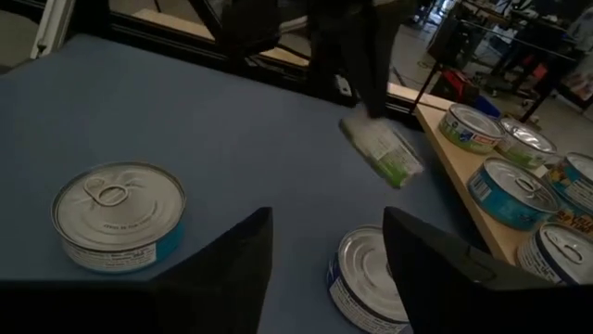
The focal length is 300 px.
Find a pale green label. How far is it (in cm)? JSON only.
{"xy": [384, 152], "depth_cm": 23.5}
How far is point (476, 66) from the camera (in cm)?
432.7
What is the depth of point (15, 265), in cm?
19.5
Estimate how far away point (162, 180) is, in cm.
24.3
